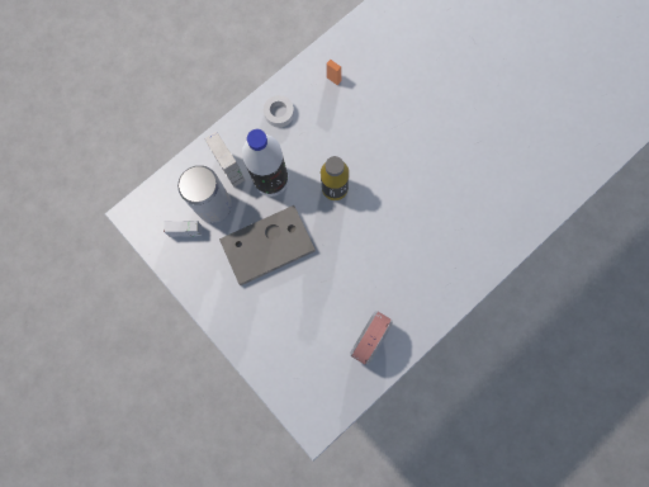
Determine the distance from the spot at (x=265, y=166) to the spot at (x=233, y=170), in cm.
10 cm

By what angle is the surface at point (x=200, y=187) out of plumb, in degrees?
90 degrees

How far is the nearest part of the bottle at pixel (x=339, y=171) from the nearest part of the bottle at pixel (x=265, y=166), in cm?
6 cm

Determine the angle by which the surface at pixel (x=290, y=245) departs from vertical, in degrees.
90 degrees

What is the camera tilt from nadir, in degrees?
13 degrees

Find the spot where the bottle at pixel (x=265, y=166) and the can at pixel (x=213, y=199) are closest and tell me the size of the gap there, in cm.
5 cm

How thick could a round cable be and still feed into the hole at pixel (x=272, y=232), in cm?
3 cm

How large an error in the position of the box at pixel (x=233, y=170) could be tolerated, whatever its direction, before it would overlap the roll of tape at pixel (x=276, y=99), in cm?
9 cm

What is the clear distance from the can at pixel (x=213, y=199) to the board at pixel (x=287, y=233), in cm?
3 cm

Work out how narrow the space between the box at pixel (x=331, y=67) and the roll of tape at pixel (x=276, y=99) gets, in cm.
9 cm

